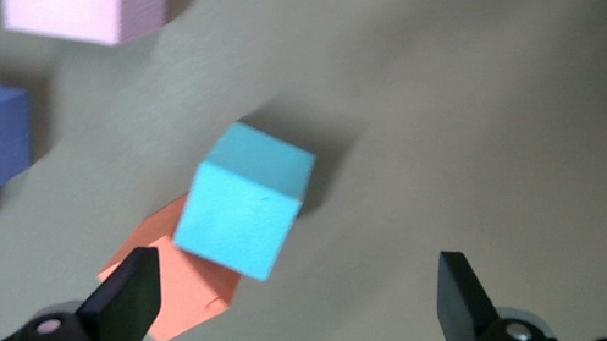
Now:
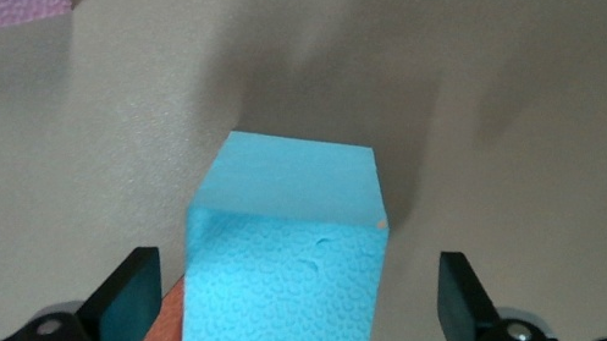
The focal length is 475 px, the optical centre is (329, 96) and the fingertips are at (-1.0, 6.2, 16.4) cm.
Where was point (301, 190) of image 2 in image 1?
[263, 168]
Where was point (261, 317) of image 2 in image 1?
[223, 228]
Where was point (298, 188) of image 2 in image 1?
[262, 167]
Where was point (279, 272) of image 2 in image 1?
[238, 208]
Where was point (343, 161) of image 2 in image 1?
[295, 158]
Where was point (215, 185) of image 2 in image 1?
[217, 152]
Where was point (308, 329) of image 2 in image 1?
[246, 241]
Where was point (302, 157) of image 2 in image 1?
[272, 149]
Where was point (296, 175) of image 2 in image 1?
[263, 159]
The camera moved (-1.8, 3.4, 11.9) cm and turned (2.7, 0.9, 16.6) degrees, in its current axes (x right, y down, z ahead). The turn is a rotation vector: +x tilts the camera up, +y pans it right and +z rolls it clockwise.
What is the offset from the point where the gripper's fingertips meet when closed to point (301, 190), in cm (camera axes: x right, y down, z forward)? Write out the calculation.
Match in image 1: (263, 168)
Lens distortion: small
Without the rotation = (263, 168) rotated by (-2.7, -0.9, -16.6) degrees = (282, 208)
Parallax in x = 282 - 301 = -19 px
Pixels from centre = 282 - 329 = -47 px
Depth = (focal length * move right - pixels from centre * move ahead) / parallax = (475 * (-1.8) - (-47) * 11.9) / (-19) = (-855 - (-559.3)) / (-19) = -295.7 / (-19) = 15.6 cm
Right of the camera = (x - centre x) * depth / focal length = (301 - 329) * 15.6 / 475 = -0.9 cm
Down from the camera = (y - centre y) * depth / focal length = (190 - 96) * 15.6 / 475 = 3.1 cm
Offset = (right, down, depth) - fingertips = (-0.9, 3.1, 15.6) - (-1.0, 6.2, 16.4) = (0.1, -3.1, -0.8) cm
Would closing now pinch that exact spot? no
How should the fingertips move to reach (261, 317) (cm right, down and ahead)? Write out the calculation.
Match in image 1: (223, 228)
Lens distortion: small
Without the rotation = (223, 228) rotated by (-2.7, -0.9, -16.6) degrees = (260, 279)
Parallax in y = 279 - 317 = -38 px
Pixels from centre = 279 - 96 = 183 px
Depth = (focal length * move down - pixels from centre * move ahead) / parallax = (475 * 3.4 - 183 * 11.9) / (-38) = (1615 - 2177.7) / (-38) = -562.7 / (-38) = 14.8 cm
Right of the camera = (x - centre x) * depth / focal length = (261 - 329) * 14.8 / 475 = -2.1 cm
Down from the camera = (y - centre y) * depth / focal length = (317 - 96) * 14.8 / 475 = 6.9 cm
Offset = (right, down, depth) - fingertips = (-2.1, 6.9, 14.8) - (-1.0, 6.2, 16.4) = (-1.1, 0.7, -1.6) cm
Would closing now pinch that exact spot? yes
